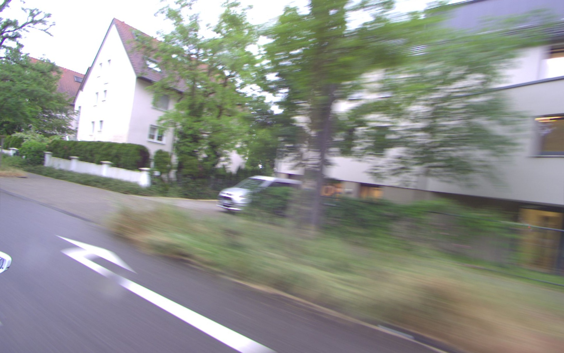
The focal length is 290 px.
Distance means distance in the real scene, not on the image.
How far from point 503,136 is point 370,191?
6330mm

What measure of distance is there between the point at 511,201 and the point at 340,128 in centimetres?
734

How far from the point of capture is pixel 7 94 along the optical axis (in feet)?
49.0

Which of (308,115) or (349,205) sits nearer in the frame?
(308,115)

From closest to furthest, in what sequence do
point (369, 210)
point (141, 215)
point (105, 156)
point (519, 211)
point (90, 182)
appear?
point (141, 215) → point (369, 210) → point (519, 211) → point (90, 182) → point (105, 156)

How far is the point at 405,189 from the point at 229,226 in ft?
32.3

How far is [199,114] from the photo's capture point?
18.7 meters

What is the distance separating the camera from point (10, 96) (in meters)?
14.9

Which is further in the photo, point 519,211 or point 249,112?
point 519,211

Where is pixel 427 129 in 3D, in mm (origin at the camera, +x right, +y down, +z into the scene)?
(4609, -1670, 9245)

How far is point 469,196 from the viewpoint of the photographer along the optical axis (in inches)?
480

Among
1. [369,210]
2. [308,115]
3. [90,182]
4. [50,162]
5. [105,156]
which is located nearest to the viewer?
[308,115]

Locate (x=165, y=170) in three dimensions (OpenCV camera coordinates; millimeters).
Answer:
(-6298, -734, 15529)

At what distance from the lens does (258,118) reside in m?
10.1

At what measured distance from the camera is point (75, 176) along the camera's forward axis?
55.1 feet

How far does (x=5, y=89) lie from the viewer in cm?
1502

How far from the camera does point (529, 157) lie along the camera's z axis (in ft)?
32.9

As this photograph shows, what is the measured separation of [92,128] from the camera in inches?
1090

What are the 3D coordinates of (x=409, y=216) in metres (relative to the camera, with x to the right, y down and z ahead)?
(3.36, 0.83, 7.69)

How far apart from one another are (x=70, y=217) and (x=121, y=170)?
9466 millimetres

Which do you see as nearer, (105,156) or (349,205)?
(349,205)

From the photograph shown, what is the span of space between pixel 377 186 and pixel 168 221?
11.1 m

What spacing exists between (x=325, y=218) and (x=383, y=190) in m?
6.72
